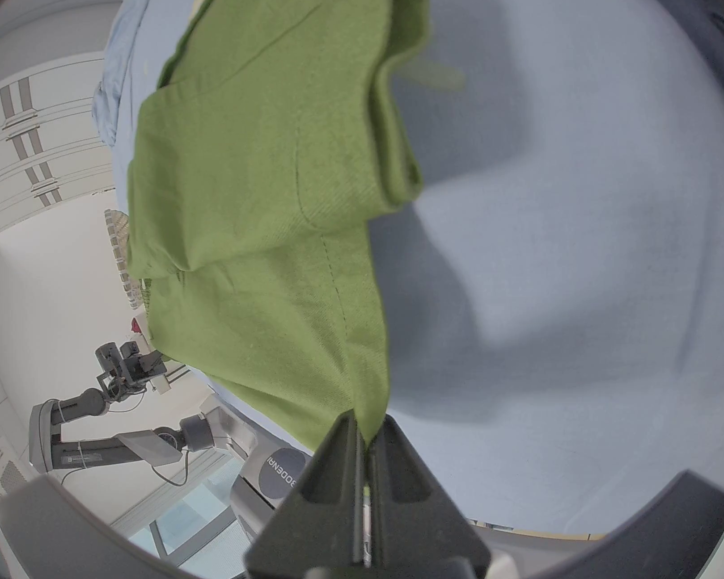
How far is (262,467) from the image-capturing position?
263 mm

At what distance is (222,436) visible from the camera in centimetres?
40.8

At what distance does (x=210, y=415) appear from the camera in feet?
1.39

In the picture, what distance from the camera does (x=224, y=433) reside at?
0.41 m

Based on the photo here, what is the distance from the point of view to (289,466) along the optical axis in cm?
25.8

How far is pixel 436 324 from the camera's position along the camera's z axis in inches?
3.33

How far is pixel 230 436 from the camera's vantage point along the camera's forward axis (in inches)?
15.88

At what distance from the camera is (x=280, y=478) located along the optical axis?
9.62 inches
